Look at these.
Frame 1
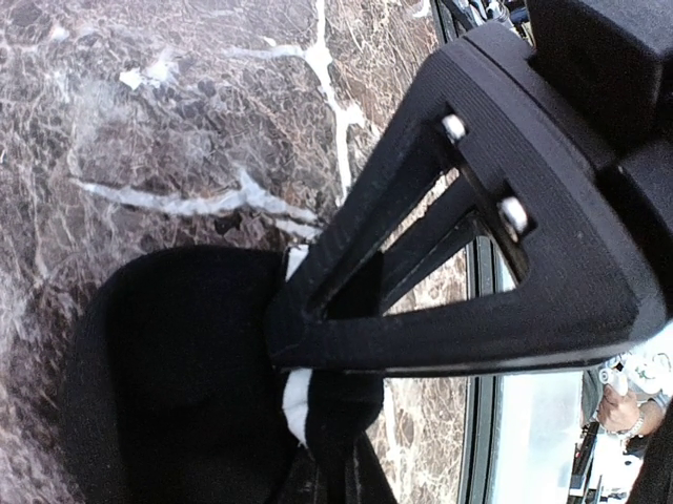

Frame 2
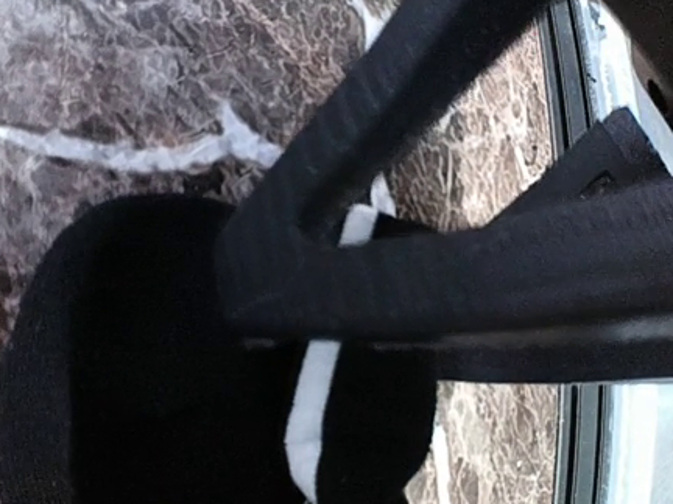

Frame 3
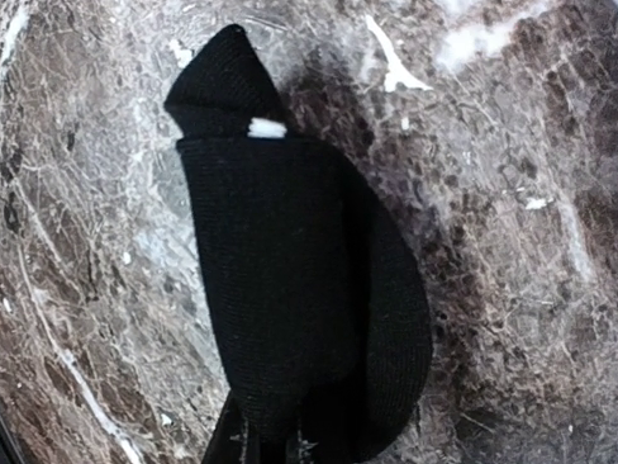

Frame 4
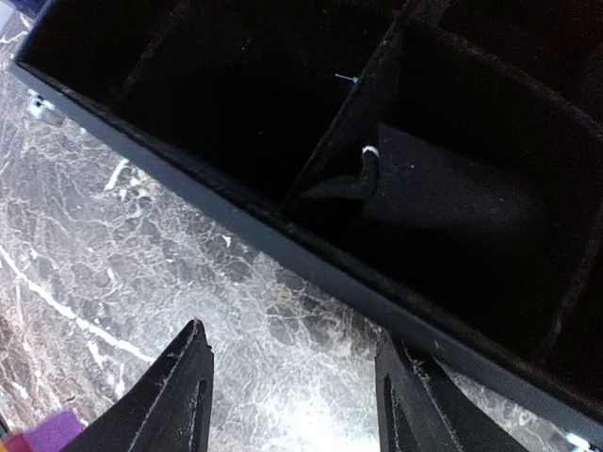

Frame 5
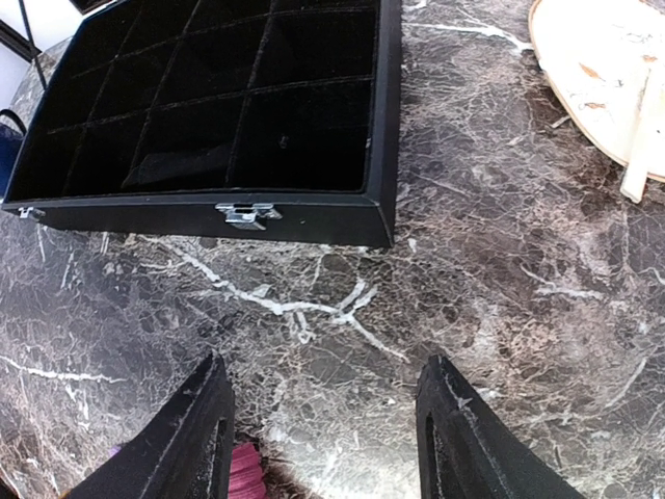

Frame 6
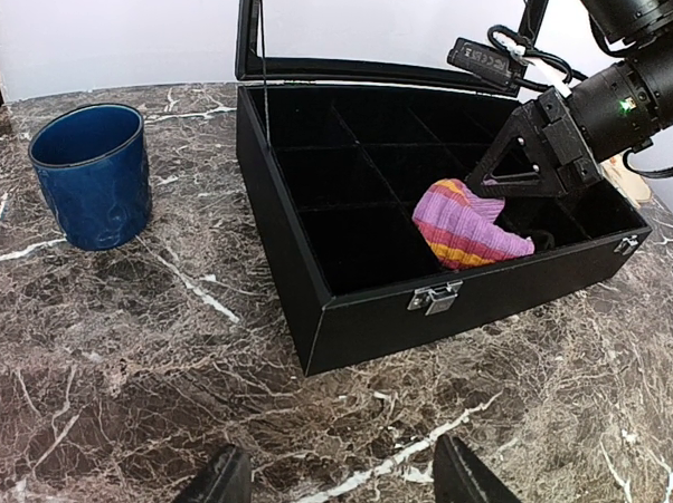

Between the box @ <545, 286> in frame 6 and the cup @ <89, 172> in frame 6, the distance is 33.1 centimetres.
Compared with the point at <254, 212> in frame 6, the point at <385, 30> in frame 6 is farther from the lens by 12.1 centimetres.
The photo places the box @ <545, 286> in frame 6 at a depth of 26.6 centimetres.
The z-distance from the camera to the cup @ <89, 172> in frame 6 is 20.4 centimetres.
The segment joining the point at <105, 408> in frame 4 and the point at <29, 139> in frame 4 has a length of 24.4 centimetres.
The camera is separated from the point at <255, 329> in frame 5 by 25.2 centimetres.
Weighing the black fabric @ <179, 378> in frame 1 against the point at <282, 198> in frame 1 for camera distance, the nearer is the black fabric @ <179, 378> in frame 1.
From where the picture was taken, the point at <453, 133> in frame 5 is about 26.4 centimetres away.
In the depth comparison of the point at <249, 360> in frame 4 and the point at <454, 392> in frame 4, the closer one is the point at <454, 392> in frame 4.
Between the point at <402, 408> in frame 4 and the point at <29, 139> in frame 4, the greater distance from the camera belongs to the point at <29, 139> in frame 4.
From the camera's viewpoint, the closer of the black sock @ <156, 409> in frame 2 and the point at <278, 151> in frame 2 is the black sock @ <156, 409> in frame 2.
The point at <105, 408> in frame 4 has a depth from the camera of 16.0 centimetres.
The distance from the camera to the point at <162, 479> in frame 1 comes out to 6.3 centimetres.
